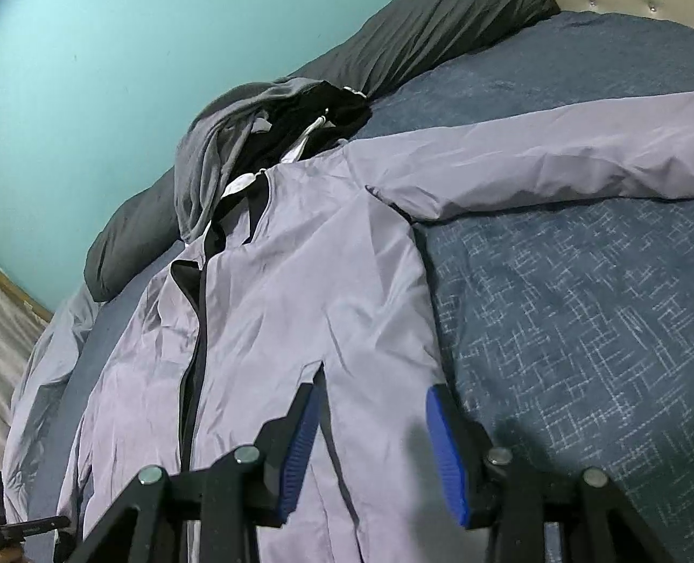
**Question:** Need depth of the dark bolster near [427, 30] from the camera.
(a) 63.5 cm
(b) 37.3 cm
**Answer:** (a)

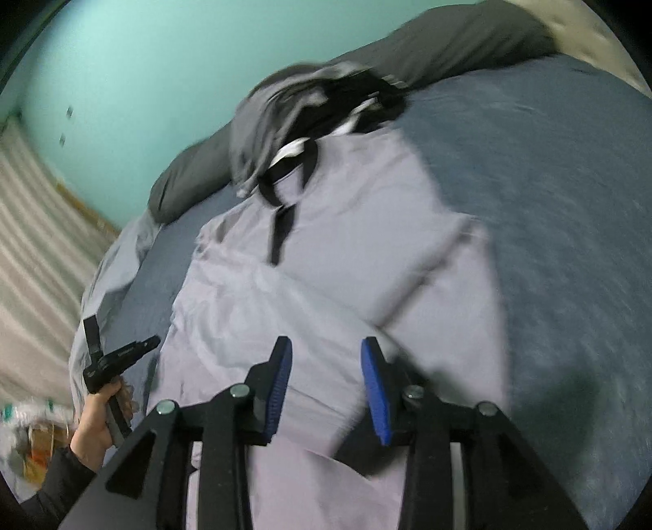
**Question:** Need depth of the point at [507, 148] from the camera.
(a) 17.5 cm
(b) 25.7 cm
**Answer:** (b)

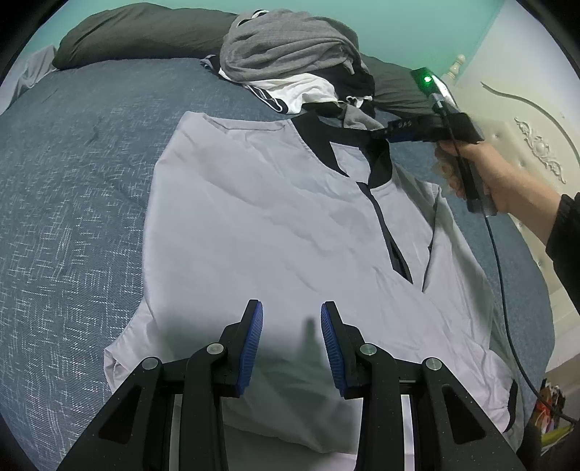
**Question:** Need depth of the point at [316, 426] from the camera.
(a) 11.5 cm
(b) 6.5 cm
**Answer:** (a)

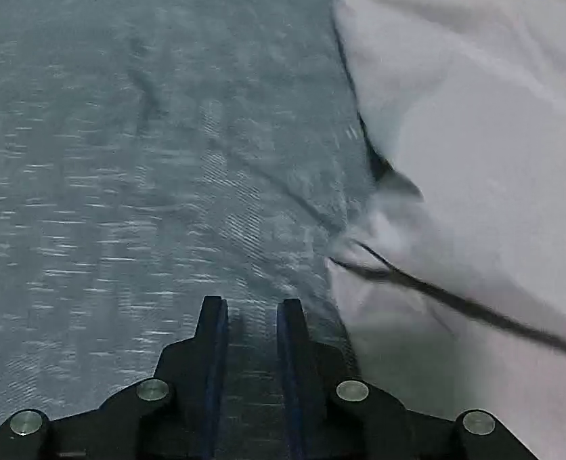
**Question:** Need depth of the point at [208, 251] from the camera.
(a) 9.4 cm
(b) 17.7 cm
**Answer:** (b)

